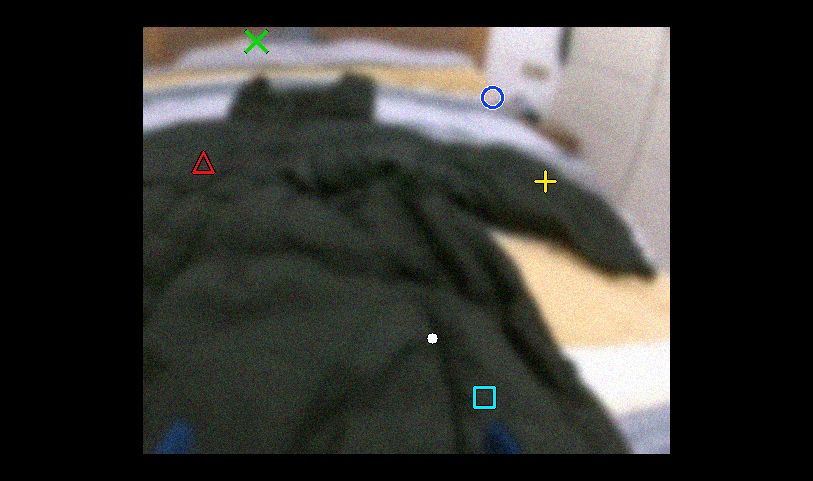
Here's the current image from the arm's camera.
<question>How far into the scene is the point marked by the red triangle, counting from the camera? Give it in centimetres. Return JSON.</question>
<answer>{"value_cm": 39.8}</answer>
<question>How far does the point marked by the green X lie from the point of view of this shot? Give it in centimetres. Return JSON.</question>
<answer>{"value_cm": 150.0}</answer>
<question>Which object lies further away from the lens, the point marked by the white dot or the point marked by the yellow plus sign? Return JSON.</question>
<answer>{"value": "point marked by the yellow plus sign"}</answer>
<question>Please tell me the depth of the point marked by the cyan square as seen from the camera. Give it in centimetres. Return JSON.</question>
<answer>{"value_cm": 14.3}</answer>
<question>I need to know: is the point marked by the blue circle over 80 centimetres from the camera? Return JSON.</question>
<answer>{"value": true}</answer>
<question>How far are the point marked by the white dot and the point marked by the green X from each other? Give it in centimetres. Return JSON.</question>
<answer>{"value_cm": 181.5}</answer>
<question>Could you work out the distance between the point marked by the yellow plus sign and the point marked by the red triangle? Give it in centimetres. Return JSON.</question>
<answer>{"value_cm": 43.5}</answer>
